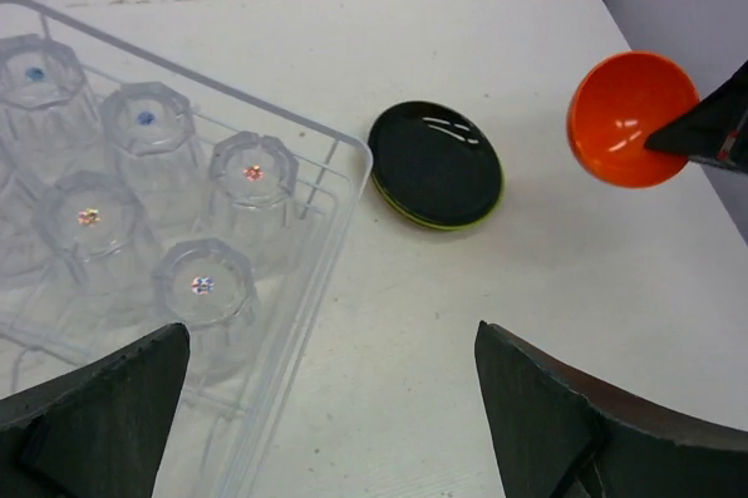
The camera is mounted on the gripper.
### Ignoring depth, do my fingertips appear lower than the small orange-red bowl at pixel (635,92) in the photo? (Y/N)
Y

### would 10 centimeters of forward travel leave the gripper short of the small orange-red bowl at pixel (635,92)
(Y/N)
Y

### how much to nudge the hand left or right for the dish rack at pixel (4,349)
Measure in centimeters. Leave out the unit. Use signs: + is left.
+25.9

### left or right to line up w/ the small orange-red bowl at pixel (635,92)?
right

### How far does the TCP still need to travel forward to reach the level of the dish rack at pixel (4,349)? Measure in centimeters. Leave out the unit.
12.8

